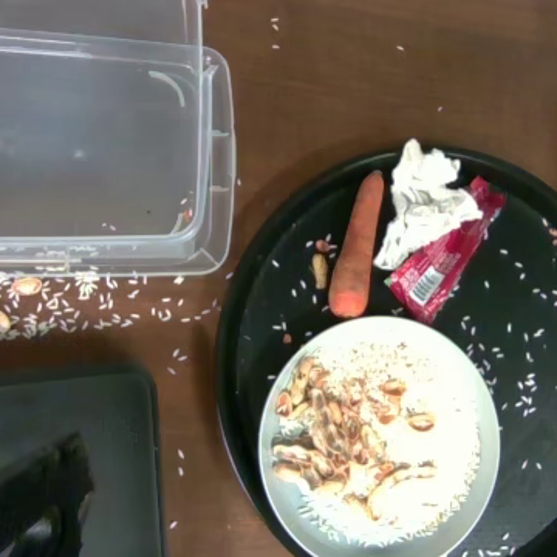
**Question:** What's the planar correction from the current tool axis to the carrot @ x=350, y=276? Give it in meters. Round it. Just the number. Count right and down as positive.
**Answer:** +0.01, +0.09

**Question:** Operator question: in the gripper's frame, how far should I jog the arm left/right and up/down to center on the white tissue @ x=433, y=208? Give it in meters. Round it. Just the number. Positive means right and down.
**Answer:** +0.08, +0.06

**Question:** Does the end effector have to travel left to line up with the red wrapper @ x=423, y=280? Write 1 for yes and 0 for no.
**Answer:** 0

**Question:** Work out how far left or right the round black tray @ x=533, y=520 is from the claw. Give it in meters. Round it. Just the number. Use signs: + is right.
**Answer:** +0.16

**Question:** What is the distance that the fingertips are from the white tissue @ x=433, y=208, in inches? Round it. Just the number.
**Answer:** 13

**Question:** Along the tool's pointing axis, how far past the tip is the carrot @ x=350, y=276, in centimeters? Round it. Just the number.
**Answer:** 27

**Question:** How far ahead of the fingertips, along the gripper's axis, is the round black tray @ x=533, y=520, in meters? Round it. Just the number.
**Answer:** 0.21

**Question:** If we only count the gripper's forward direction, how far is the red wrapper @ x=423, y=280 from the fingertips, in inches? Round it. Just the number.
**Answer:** 12

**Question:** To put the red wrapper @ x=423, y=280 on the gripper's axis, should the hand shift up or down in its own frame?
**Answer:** down

